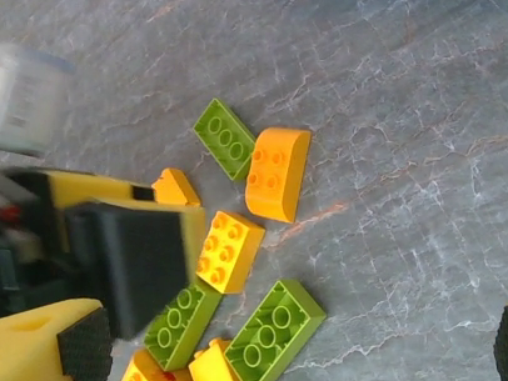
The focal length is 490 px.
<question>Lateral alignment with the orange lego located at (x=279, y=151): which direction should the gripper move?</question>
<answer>left</answer>
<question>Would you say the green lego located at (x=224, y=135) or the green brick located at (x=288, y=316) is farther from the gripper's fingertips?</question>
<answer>the green lego</answer>
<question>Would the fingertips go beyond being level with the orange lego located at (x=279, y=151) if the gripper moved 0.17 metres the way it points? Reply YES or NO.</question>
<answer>NO</answer>
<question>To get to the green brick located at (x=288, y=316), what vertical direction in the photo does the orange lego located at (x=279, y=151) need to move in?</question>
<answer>down</answer>
